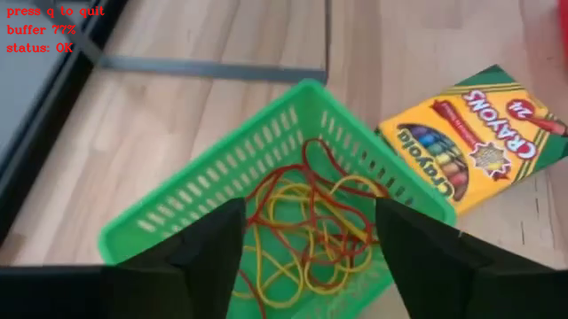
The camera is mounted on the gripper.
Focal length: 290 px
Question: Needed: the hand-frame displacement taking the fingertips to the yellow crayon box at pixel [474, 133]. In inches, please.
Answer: 4.2 inches to the right / 0.4 inches up / 3.1 inches forward

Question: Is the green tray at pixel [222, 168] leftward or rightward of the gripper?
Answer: left

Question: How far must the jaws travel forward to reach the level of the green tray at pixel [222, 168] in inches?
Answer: 2.6 inches

